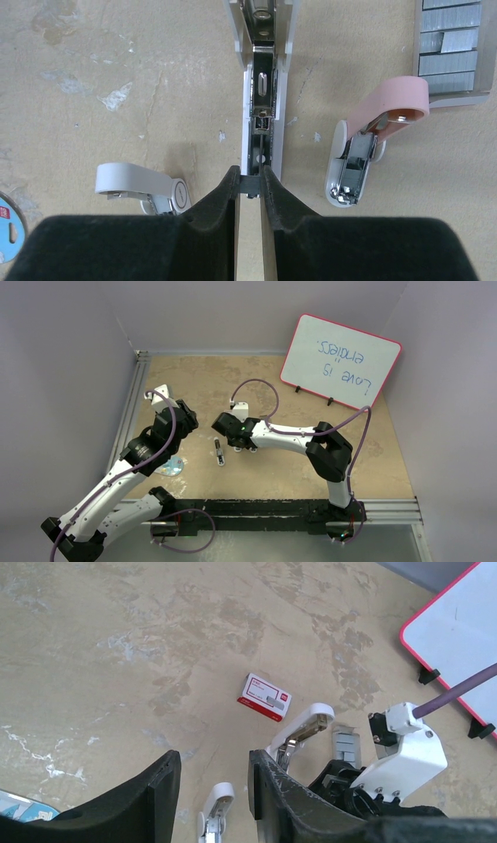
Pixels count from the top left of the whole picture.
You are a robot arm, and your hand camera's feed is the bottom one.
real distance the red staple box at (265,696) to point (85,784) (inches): 9.5
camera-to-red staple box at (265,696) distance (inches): 16.7
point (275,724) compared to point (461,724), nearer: point (275,724)
